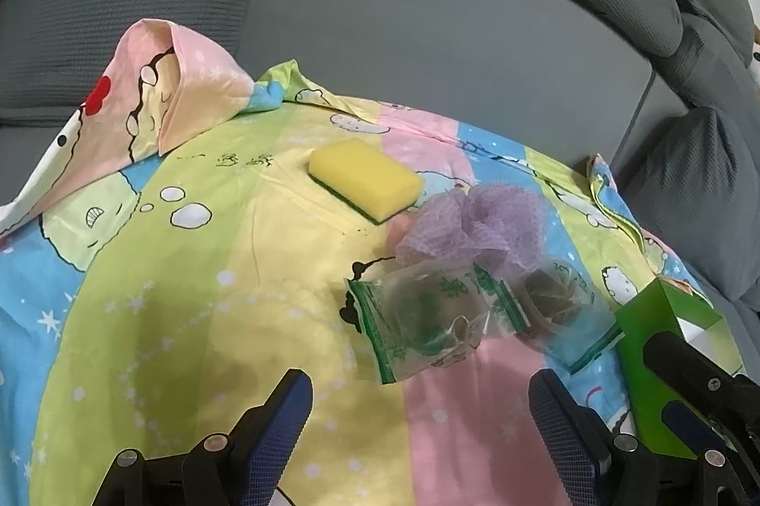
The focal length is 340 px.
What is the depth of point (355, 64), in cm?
42.3
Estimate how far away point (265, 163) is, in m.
0.287
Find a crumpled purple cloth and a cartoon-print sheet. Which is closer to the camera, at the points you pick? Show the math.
Crumpled purple cloth: at (481, 226), depth ≈ 22.1 cm
Cartoon-print sheet: at (214, 303), depth ≈ 18.7 cm
Comparison: 18.7 < 22.1
Closer to the camera: cartoon-print sheet
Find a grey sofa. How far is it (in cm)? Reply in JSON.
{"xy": [453, 15], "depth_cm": 39.3}
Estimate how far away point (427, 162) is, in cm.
39.6
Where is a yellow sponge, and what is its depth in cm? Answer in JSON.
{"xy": [364, 179], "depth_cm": 28.1}
